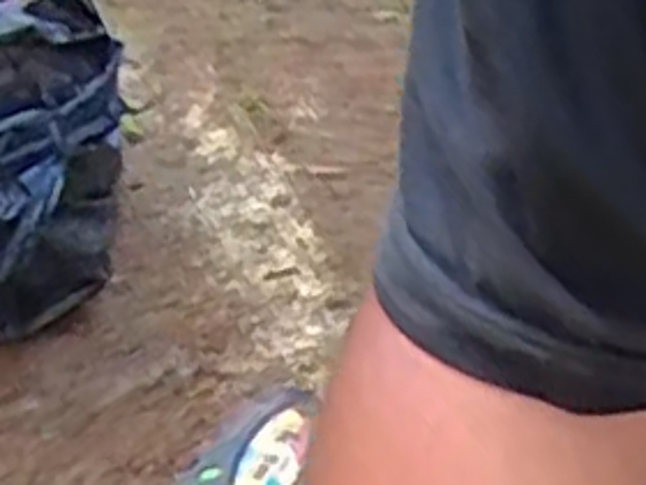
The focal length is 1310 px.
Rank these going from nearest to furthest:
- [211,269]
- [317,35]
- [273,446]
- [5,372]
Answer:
[273,446]
[5,372]
[211,269]
[317,35]

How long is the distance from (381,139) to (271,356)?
0.206 m

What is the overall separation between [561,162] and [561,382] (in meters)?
0.051

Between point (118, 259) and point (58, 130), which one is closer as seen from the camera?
point (58, 130)

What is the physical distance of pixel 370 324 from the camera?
31.6 cm

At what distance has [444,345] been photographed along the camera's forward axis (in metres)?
0.303

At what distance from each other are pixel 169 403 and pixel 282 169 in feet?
0.643

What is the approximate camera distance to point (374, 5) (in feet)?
3.049

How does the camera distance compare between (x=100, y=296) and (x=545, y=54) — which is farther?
(x=100, y=296)

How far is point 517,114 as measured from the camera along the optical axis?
27.4 cm

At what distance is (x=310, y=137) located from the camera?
81.0 cm

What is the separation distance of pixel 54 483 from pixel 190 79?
32.8 centimetres

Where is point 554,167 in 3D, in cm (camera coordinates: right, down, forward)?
(4.7, -1.5, 27.0)

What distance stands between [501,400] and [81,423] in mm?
368

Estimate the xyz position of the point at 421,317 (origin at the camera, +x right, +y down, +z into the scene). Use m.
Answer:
(0.023, 0.018, 0.306)

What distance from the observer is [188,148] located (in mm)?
782

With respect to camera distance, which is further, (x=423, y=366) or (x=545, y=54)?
(x=423, y=366)

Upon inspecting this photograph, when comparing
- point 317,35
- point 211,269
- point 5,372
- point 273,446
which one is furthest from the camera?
point 317,35

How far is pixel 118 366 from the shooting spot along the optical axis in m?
0.648

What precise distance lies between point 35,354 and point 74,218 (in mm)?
75

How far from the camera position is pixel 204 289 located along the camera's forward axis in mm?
697

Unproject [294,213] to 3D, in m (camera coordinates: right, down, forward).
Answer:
(-0.017, -0.016, 0.751)

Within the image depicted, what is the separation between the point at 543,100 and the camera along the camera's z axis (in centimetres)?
26.9
